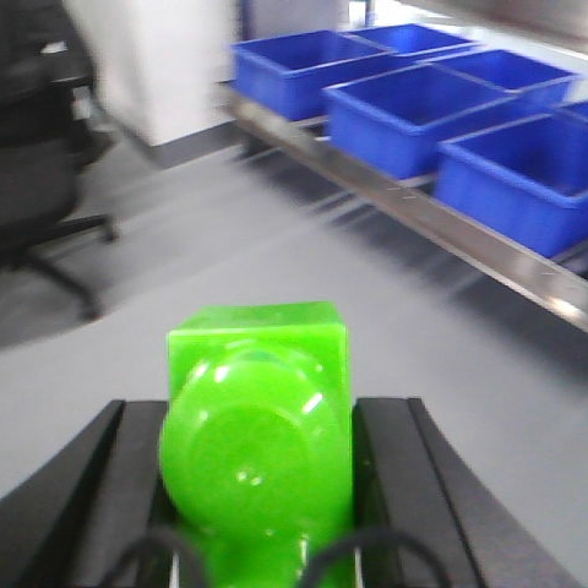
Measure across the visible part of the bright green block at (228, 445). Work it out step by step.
Physical span ≈ 3.0 cm
Opposite edges: (160, 447), (350, 444)
Apparent span = sqrt((350 - 160)^2 + (447 - 444)^2) = 190 px
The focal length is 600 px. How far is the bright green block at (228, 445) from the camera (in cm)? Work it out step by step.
Depth = focal length * physical span / apparent span = 600 * 3.0 / 190 = 9.5 cm
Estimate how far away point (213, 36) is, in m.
2.173
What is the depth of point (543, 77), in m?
2.036
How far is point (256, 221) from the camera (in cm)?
209.9
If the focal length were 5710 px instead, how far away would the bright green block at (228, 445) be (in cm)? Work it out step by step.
Depth = focal length * physical span / apparent span = 5710 * 3.0 / 190 = 90.2 cm
